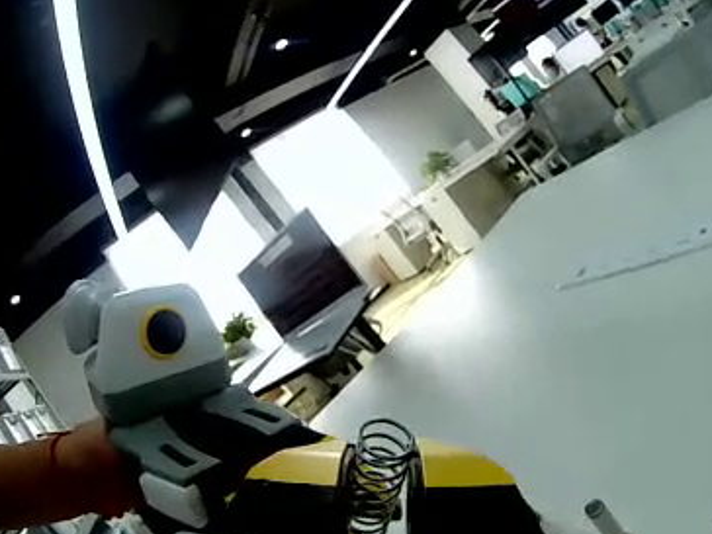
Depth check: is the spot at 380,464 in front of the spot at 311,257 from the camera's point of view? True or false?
true
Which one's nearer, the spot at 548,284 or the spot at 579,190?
the spot at 548,284
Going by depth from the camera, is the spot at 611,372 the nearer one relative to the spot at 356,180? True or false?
true
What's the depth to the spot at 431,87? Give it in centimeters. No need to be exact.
~567 centimeters
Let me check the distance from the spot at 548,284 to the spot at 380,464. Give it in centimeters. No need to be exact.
~56 centimeters
